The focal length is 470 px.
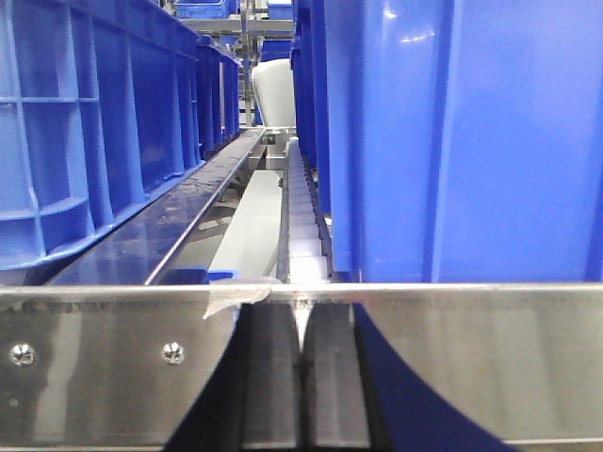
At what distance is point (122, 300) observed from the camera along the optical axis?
20.2cm

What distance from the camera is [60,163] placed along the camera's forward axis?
25.0 centimetres

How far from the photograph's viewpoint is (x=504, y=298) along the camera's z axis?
0.658 ft

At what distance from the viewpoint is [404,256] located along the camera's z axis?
21.3cm

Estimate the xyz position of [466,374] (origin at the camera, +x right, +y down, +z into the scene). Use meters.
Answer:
(0.068, 0.069, 0.195)

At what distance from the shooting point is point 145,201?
372 millimetres

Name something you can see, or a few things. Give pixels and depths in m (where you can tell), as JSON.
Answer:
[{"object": "rail", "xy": [489, 359], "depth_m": 0.196}, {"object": "roller track", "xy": [301, 217]}]

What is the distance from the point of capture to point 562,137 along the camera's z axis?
0.20m

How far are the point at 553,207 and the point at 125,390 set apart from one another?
197mm

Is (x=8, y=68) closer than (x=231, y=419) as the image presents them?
No

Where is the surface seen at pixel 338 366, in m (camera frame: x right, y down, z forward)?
(0.007, 0.029, 0.087)

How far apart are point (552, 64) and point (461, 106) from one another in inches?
1.46

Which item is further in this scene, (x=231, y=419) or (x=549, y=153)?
(x=549, y=153)

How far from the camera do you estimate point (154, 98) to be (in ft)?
1.37

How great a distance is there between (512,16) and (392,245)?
0.10 metres

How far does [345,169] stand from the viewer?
22.9 cm

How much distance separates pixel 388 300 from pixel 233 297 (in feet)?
0.22

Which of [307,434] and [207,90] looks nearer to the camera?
[307,434]
